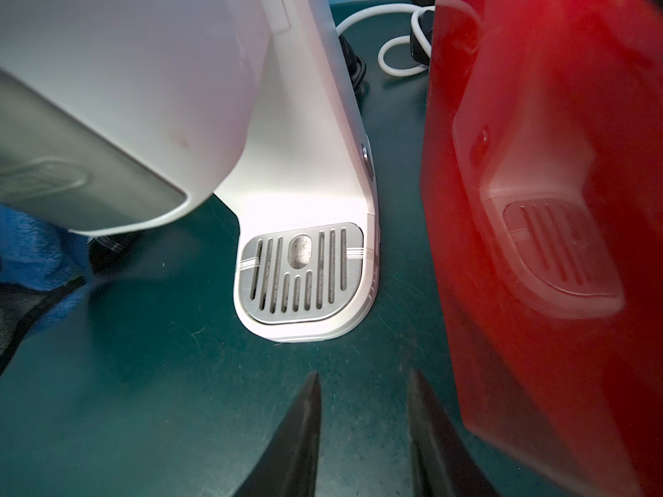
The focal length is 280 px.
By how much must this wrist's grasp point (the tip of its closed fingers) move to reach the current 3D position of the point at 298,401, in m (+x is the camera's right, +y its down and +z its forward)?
(-0.019, -0.004, -0.006)

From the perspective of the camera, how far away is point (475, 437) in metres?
0.164

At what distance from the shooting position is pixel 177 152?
7.9cm

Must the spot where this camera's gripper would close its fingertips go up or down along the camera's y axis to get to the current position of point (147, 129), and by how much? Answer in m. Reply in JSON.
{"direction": "up", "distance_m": 0.076}

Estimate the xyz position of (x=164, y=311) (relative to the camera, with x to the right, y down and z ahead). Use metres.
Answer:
(-0.150, 0.053, 0.269)

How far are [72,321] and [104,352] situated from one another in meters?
0.059

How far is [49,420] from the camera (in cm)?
25.6

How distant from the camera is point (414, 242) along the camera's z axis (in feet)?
0.749

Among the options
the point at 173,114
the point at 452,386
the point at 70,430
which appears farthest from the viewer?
the point at 70,430

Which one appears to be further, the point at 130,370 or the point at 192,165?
the point at 130,370

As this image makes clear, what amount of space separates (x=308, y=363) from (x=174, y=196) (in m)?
0.163

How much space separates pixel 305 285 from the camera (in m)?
0.217

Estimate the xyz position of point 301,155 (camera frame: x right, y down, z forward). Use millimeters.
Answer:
(-19, -59, 190)

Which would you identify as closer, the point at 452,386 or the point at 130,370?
the point at 452,386

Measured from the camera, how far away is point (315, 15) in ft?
0.437

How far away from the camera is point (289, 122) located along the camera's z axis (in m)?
0.169

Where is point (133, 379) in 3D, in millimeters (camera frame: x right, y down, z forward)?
(-163, 102, 249)

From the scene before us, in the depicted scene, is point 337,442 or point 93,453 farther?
point 93,453

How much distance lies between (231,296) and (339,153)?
15.2 cm

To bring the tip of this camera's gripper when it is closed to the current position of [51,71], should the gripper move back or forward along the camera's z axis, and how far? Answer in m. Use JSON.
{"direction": "back", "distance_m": 0.036}

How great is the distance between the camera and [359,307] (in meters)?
0.203

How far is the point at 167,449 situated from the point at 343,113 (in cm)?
25.2

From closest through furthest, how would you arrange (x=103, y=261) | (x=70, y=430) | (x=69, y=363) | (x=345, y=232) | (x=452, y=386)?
1. (x=452, y=386)
2. (x=345, y=232)
3. (x=70, y=430)
4. (x=69, y=363)
5. (x=103, y=261)

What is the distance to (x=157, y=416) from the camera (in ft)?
0.753

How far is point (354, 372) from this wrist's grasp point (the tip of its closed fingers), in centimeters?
11.0

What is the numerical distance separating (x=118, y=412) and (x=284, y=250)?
178 millimetres

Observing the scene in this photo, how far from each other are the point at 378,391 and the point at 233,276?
15.8 cm
